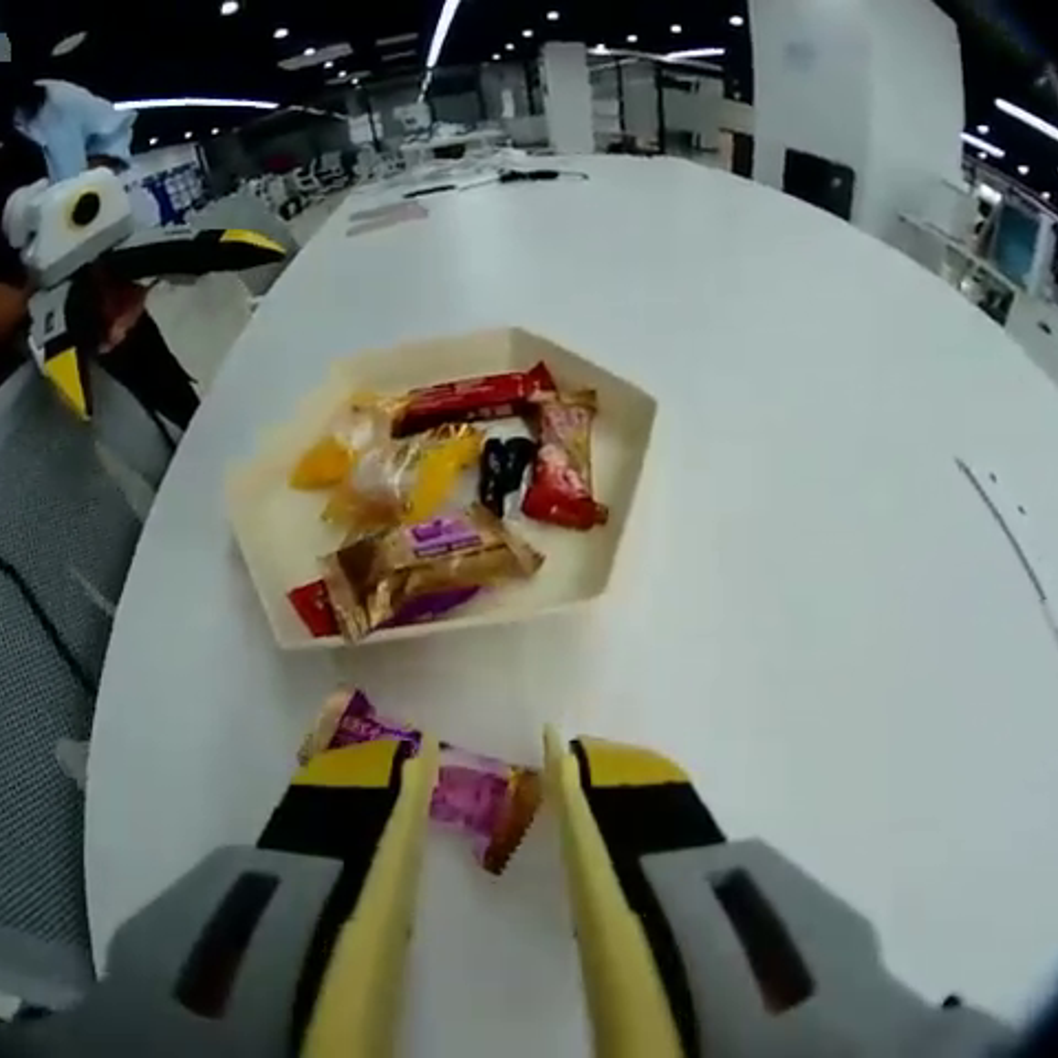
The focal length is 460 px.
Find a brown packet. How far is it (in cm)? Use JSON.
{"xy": [406, 574], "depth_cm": 16.0}
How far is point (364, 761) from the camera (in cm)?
8.8
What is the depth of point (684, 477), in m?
0.219
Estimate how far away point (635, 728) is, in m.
0.150
